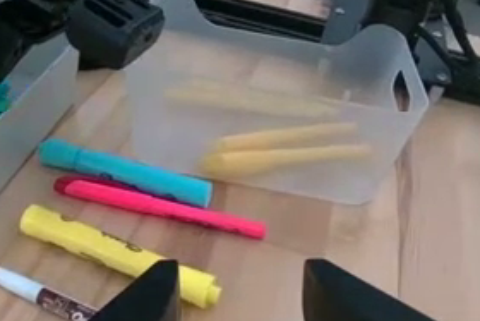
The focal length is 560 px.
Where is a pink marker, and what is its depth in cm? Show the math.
Location: (156, 205)
Endpoints: (56, 181), (266, 234)
Apparent span = sqrt((266 - 56)^2 + (234 - 181)^2) = 217 px
Real span: about 13.7 cm
Depth = focal length * real span / apparent span = 560 * 13.7 / 217 = 35.4 cm
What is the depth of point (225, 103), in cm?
36.1
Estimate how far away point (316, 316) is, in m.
0.098
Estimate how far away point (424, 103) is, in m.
0.340
